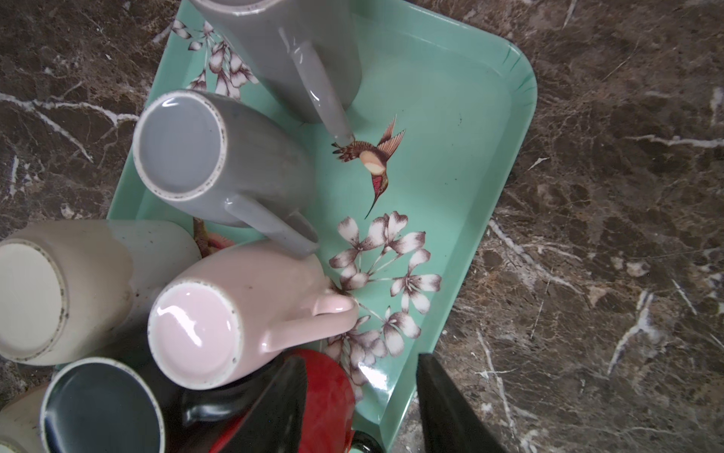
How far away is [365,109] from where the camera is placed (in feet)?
0.720

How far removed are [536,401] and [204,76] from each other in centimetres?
39.6

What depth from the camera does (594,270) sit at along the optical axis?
0.206 m

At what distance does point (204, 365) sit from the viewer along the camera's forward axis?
0.127 metres

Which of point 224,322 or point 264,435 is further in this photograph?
point 224,322

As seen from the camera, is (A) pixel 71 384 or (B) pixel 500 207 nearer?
(A) pixel 71 384

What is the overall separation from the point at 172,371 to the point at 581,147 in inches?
12.34

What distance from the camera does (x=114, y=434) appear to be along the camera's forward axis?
141 millimetres

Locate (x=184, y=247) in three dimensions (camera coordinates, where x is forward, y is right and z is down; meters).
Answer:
(0.220, -0.153, 0.019)

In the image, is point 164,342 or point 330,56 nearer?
point 164,342

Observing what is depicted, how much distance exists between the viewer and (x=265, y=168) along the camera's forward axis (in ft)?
0.485

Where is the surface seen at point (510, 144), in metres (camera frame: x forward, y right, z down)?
(0.198, 0.118, -0.059)

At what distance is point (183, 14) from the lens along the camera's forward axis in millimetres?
222

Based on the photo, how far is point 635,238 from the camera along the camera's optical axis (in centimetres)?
20.2

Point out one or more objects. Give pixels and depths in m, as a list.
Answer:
- dark brown marble tabletop (607, 197): 0.204 m
- tray (523, 91): 0.197 m

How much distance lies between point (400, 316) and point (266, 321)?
0.122 m

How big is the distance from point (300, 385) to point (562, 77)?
0.904 feet

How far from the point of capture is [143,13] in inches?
9.66
